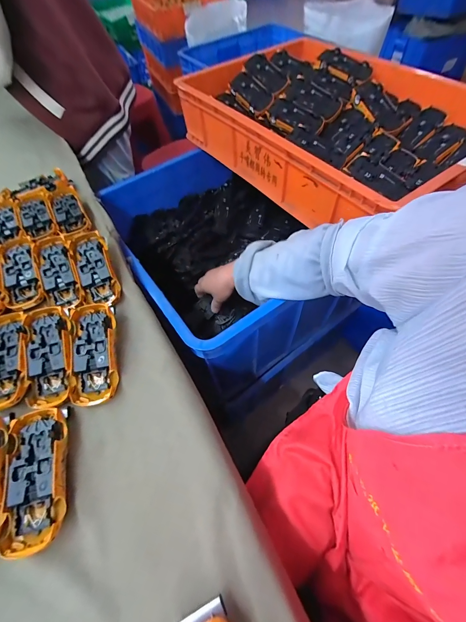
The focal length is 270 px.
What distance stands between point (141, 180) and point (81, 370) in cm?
49.3

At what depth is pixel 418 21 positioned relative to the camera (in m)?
1.723

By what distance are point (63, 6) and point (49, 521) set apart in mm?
926

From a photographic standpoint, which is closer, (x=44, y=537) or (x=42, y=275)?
(x=44, y=537)

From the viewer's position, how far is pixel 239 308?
1.957 ft

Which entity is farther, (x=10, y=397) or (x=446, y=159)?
(x=446, y=159)

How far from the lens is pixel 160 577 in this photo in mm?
252

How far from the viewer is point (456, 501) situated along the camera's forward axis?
0.580 feet

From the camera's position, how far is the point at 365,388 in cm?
33.9

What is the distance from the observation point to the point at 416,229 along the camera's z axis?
22.9cm

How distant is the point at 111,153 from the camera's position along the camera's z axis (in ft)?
2.546

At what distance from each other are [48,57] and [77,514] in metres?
0.848

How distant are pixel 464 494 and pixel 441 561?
5.4 cm

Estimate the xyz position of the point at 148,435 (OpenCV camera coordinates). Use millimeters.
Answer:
(-96, 142, 312)

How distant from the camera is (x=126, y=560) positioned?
0.852 feet

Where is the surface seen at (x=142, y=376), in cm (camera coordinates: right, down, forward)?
(-11.7, 8.5, 35.6)

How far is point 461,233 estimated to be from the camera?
0.187m

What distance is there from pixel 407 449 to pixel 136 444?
264 mm

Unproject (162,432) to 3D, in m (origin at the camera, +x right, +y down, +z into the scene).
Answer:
(-0.081, 0.139, 0.313)

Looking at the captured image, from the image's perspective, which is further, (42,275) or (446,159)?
(446,159)

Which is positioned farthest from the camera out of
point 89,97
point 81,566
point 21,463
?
point 89,97

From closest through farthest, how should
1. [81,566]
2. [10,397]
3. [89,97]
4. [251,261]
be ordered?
[81,566]
[10,397]
[251,261]
[89,97]

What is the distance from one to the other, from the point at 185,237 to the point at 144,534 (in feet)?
1.949
